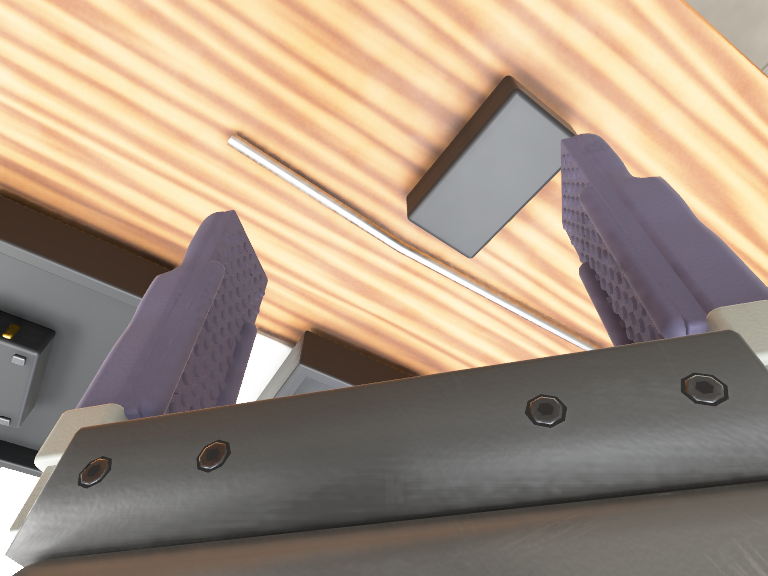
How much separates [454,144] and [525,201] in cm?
5.0

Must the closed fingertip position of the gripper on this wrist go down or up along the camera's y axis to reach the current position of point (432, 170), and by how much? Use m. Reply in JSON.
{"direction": "up", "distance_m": 0.046}

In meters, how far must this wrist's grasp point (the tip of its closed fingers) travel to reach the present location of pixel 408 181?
0.16

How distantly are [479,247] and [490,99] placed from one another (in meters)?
0.08

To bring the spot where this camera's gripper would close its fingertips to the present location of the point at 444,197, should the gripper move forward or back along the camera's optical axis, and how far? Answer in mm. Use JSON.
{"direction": "forward", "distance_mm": 125}

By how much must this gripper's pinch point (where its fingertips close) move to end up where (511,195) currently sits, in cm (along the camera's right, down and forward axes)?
(6.5, -2.9, 12.3)

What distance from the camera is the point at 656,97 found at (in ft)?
0.88

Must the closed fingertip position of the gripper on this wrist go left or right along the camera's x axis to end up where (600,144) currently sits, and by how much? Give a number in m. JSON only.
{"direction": "right", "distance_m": 0.050}

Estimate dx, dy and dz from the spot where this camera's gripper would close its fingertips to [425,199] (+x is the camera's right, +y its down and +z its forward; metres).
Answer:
(0.018, -0.027, 0.126)

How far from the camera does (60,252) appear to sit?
0.30 meters

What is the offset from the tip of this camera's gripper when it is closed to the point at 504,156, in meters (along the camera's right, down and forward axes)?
(0.058, -0.047, 0.110)

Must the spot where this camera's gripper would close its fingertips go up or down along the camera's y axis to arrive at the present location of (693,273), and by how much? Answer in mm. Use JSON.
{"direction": "down", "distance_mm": 19}

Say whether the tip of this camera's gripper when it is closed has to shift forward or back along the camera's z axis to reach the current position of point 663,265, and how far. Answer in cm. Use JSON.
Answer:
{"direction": "back", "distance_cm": 6.3}

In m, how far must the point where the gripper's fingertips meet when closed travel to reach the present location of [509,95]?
0.13

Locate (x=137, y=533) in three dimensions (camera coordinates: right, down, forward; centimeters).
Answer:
(-3.0, 2.9, 6.0)

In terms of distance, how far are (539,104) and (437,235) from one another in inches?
3.44

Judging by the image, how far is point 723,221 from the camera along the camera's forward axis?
1.036 ft

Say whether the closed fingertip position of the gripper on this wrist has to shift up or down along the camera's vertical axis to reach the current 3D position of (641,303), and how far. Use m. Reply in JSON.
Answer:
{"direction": "down", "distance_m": 0.024}

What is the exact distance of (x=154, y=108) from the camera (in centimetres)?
27.6

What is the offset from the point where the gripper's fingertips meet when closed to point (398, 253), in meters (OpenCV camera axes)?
(0.005, -0.001, 0.182)
